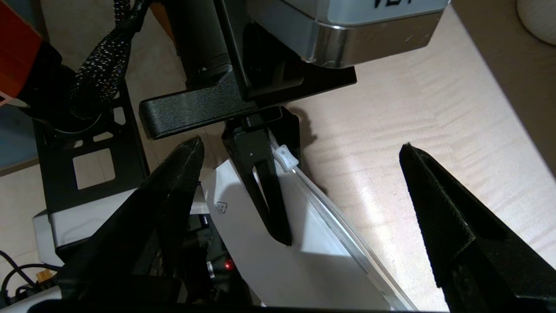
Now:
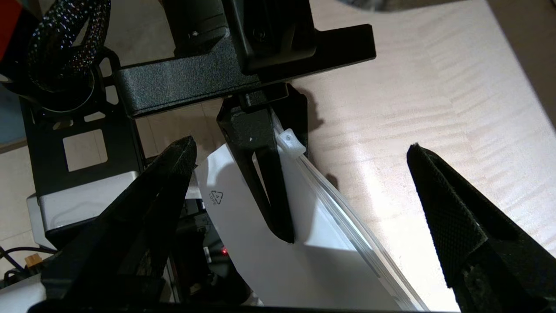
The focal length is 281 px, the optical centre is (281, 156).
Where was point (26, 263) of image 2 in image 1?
[37, 279]
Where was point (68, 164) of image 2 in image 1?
[77, 183]
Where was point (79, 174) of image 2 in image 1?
[89, 191]
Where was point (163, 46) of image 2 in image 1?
[166, 67]
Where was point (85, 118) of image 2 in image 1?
[94, 138]
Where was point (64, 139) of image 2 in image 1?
[74, 158]
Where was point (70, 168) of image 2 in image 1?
[79, 186]
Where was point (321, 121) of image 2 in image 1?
[315, 137]
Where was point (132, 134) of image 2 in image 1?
[138, 153]
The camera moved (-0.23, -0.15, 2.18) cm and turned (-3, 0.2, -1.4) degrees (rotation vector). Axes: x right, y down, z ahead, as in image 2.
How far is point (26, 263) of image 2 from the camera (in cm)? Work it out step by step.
Match in image 1: (37, 279)
Lens distortion: too large to triangulate
Depth by eye ≈ 39.3 cm
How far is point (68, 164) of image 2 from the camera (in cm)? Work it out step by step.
Match in image 1: (77, 183)
Lens distortion: small
Corrected for the turn = (77, 183) rotated by (3, -0.2, 1.4) degrees = (76, 163)
Parallax in x = 76 − 68 = 8 px, too small to triangulate
Depth by eye ≈ 44.5 cm
